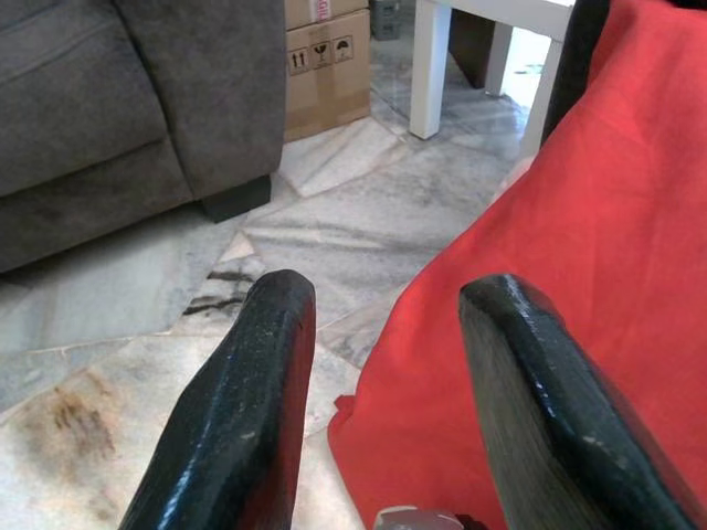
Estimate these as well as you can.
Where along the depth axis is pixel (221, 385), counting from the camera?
It's 6.1 centimetres away.
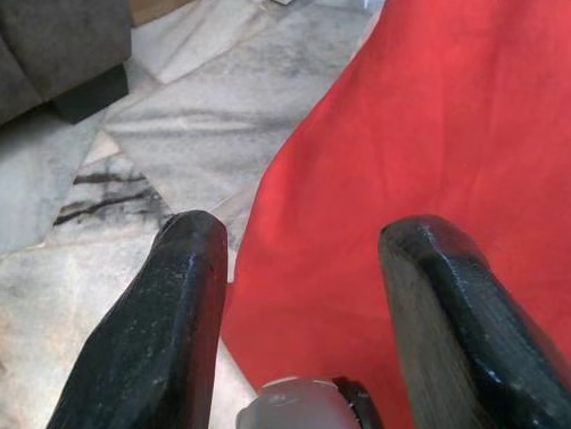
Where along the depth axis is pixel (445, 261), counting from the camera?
It's 7.5 centimetres away.
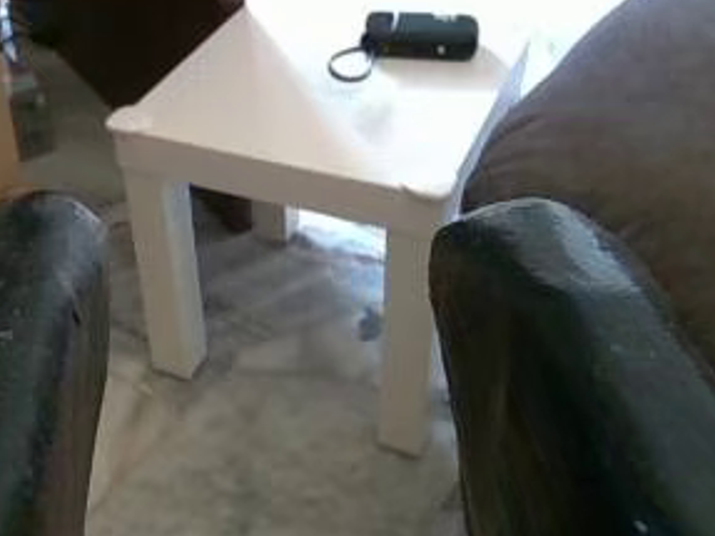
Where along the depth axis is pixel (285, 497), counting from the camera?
It's 107.3 centimetres away.
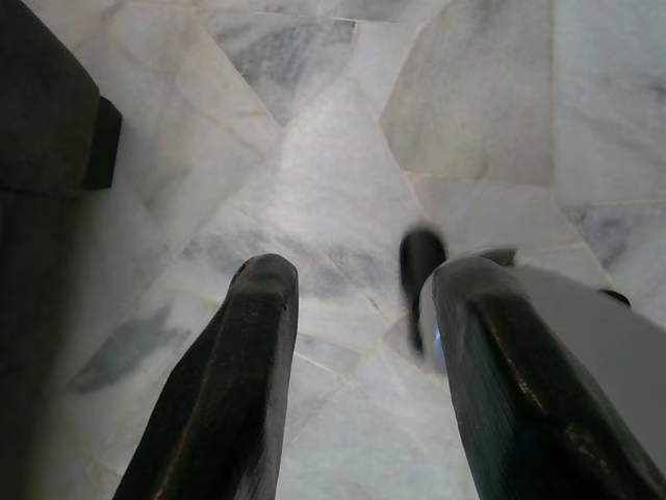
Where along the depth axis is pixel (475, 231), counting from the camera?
It's 61.7 centimetres away.
